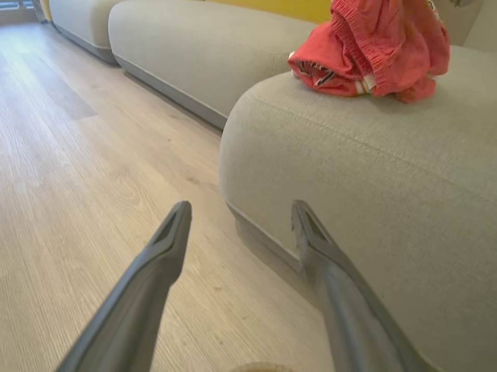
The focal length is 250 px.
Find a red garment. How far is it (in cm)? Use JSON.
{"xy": [375, 52], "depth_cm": 31.6}
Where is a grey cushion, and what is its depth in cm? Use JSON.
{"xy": [437, 180], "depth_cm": 26.2}
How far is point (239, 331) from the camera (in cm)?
43.9
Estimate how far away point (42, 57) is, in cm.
153.8
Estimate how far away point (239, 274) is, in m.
0.524
